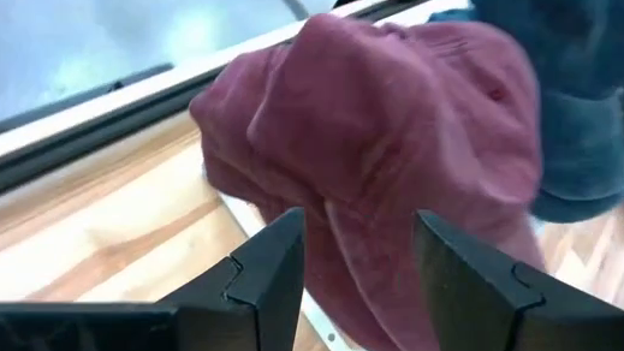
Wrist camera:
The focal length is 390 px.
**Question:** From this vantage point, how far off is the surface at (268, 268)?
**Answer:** I'd estimate 7.2 cm.

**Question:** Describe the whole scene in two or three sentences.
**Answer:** A crumpled piece of maroon fabric sits in the middle of the view, with something dark blue and soft-looking to its right. Behind it are a light wooden surface and a black and white strip running diagonally, with a pale, glossy-looking area at the top left. Two black gripper fingers reach in from the bottom of the photo.

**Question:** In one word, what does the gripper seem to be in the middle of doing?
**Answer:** Grasping

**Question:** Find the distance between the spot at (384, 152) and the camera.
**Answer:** Approximately 16.8 cm.

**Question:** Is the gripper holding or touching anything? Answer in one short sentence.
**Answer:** The gripper's jaws are open with soft maroon fabric in front of them, and it doesn't clearly hold anything.

